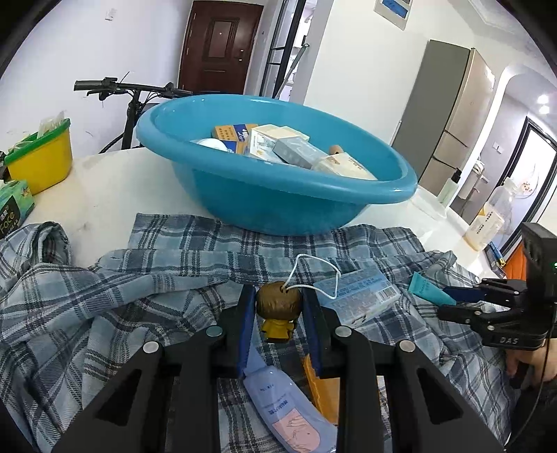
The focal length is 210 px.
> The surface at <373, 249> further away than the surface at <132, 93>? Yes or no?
no
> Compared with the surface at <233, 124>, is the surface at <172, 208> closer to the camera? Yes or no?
yes
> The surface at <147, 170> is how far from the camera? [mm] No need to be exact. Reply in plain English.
Looks like 263 millimetres.
